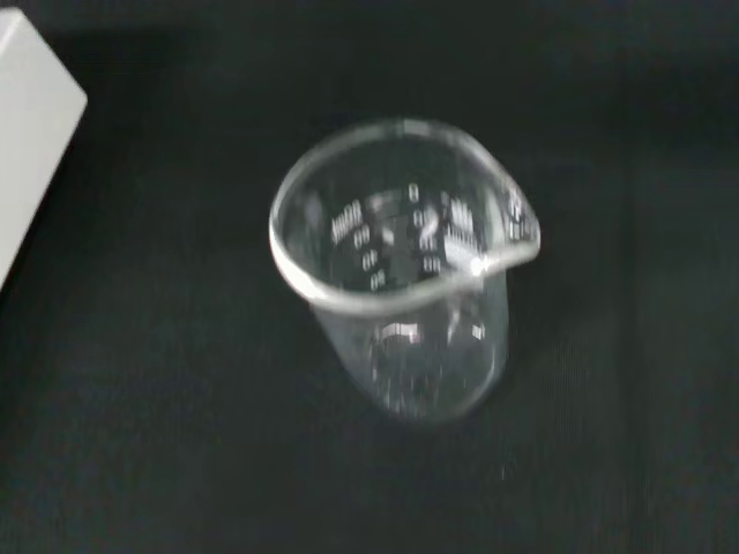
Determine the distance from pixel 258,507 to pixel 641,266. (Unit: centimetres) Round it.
14 cm

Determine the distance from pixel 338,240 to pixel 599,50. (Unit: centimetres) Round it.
15 cm

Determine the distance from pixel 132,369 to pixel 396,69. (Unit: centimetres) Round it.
16 cm

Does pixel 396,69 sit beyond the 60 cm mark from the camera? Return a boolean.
False

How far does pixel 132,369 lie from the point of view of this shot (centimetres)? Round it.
24 cm

